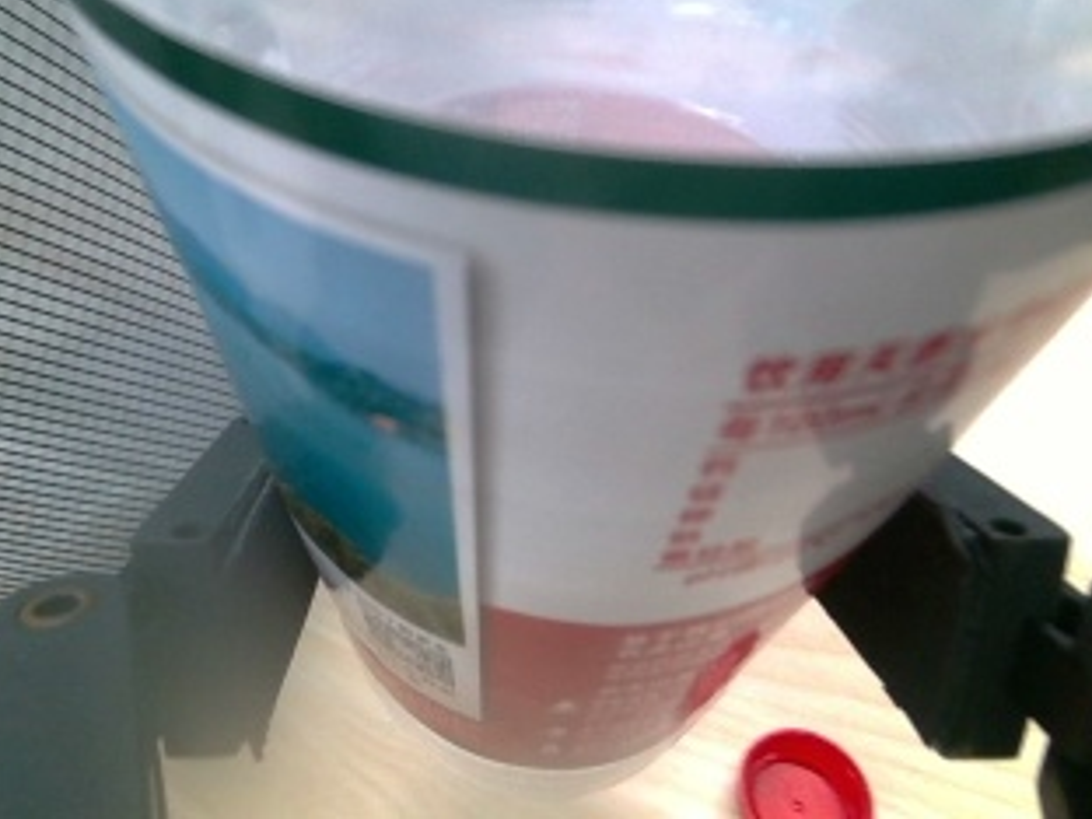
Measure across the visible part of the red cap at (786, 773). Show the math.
True size ≈ 3.0 cm
Endpoints: (743, 773), (859, 773)
Size in the image = 859 - 743 = 116 px
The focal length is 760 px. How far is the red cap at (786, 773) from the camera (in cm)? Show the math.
Depth = focal length * true size / size in the image = 760 * 3.0 / 116 = 19.7 cm
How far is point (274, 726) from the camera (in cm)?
23.9
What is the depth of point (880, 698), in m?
0.223
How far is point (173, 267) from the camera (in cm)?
17.9
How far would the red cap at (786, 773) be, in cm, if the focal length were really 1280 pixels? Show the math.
Depth = focal length * true size / size in the image = 1280 * 3.0 / 116 = 33.1 cm
